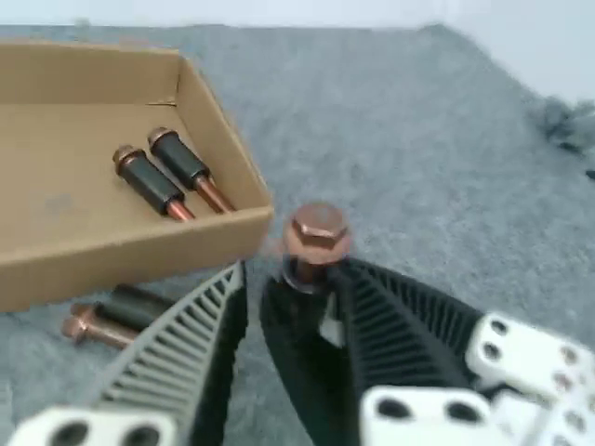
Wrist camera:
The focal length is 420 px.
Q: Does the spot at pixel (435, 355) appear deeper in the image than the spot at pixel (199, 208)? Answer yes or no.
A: no
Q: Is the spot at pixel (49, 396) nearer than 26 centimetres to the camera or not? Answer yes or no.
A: yes
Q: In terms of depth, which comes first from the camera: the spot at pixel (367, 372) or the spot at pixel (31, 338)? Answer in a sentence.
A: Measured from the camera, the closer of the spot at pixel (367, 372) and the spot at pixel (31, 338) is the spot at pixel (367, 372).
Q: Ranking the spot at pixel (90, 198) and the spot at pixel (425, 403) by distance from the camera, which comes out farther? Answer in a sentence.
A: Ranking the spot at pixel (90, 198) and the spot at pixel (425, 403) by depth, the farther comes out as the spot at pixel (90, 198).
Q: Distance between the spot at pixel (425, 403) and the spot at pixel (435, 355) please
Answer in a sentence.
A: The estimated distance from the spot at pixel (435, 355) to the spot at pixel (425, 403) is 1.6 centimetres.
